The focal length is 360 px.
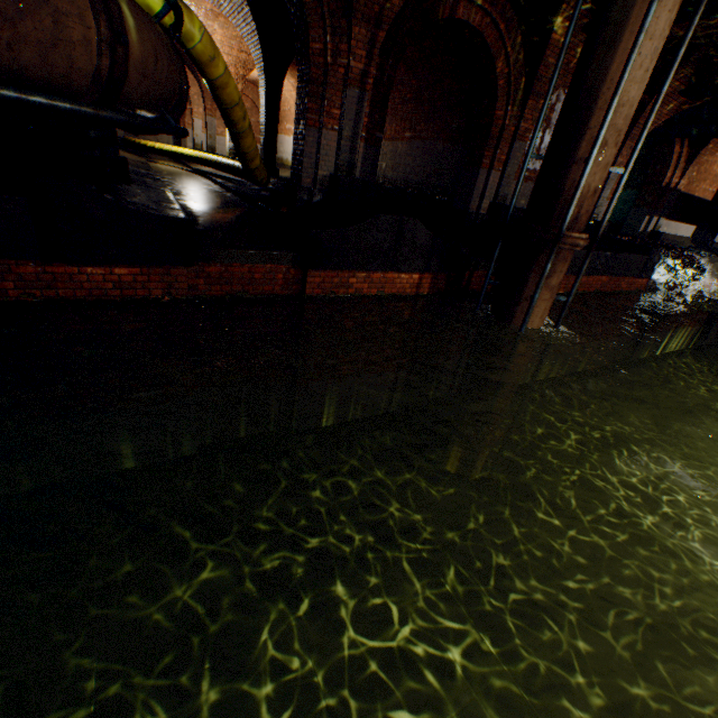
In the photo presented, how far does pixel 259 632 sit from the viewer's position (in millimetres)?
5199

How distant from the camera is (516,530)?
25.2 feet

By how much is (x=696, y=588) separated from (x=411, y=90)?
1520 cm

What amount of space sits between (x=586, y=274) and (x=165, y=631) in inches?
482

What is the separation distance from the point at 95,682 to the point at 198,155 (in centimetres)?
1470

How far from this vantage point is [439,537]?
706cm

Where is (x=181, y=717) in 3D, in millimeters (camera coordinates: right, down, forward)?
(-2159, 4353, 4359)

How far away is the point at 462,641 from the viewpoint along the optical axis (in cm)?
550

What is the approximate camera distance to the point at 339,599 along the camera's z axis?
5.79 meters

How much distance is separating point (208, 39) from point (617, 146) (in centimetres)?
611

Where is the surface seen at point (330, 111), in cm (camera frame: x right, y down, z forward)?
(-56, -484, 703)

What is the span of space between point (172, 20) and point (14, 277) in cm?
369

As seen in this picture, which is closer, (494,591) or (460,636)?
(460,636)

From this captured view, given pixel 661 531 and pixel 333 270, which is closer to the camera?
pixel 333 270

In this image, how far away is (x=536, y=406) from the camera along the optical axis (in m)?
11.3

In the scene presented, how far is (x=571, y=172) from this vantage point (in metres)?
5.55

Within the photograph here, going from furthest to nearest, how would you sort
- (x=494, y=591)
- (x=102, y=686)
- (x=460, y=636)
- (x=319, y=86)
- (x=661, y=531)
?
(x=661, y=531) > (x=319, y=86) > (x=494, y=591) > (x=460, y=636) > (x=102, y=686)

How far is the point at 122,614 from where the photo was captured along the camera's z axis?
16.3 ft

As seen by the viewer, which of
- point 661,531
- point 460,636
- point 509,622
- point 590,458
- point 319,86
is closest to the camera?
point 460,636

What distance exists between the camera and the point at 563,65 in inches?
335

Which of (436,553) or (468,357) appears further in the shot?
(468,357)

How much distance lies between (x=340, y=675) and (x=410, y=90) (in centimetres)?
1536

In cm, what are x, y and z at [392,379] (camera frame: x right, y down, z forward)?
(77, 49, 841)
